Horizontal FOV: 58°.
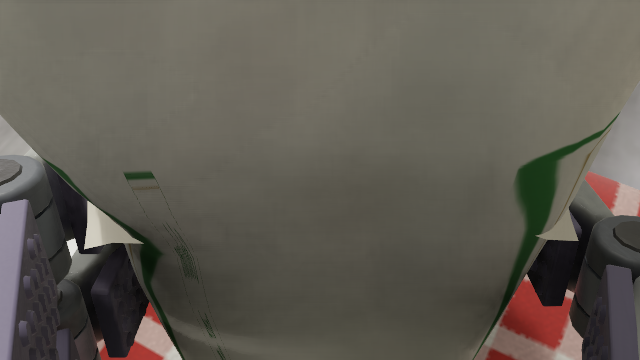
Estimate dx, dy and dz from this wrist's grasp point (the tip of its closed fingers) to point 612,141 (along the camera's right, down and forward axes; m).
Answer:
(0.143, -0.018, 0.156)

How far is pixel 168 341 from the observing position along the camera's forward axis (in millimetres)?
236

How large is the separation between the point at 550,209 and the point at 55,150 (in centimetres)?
5.9

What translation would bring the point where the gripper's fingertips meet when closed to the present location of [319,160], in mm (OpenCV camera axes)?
(-2, -1, -68)

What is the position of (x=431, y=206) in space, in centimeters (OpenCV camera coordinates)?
(1.4, 0.3, 7.1)

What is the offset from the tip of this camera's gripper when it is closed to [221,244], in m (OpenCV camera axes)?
(-0.015, 0.009, -0.055)

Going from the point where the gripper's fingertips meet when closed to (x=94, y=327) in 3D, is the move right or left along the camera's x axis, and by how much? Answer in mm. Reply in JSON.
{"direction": "left", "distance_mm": 47}

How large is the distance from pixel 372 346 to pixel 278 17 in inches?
3.11

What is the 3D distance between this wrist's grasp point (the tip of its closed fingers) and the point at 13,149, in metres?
0.224

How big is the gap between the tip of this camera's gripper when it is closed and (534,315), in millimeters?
148

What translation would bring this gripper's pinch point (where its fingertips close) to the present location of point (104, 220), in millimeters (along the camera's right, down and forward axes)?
(-32, 6, -51)

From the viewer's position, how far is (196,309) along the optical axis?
0.307ft

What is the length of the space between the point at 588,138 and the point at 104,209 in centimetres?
5.6

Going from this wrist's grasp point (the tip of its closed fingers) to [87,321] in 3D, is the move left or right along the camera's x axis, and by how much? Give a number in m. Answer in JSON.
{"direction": "left", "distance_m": 0.044}

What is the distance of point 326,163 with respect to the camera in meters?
0.066

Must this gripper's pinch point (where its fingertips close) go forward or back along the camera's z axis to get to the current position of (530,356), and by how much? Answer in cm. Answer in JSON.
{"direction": "forward", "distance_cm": 9.7}

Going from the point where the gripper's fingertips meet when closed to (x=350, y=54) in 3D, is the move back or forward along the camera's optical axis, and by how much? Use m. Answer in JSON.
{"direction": "back", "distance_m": 0.080}

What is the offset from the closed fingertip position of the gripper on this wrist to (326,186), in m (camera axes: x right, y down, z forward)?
(-0.001, 0.001, -0.064)

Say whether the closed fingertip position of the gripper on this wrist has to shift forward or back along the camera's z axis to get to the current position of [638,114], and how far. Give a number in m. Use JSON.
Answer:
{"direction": "forward", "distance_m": 0.165}

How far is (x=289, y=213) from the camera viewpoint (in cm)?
7.2
